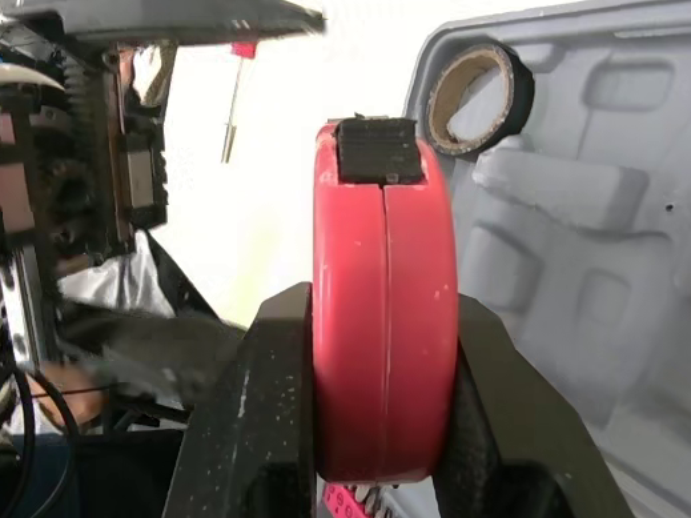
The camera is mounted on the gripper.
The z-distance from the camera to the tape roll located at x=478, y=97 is 19.4 cm.
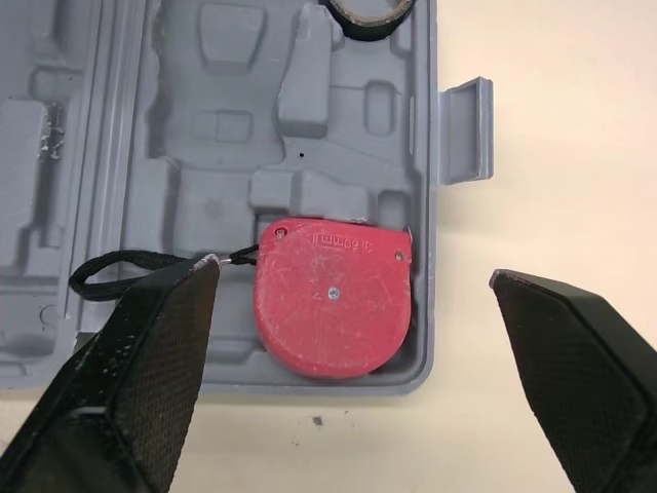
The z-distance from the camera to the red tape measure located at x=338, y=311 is 14.5 cm.
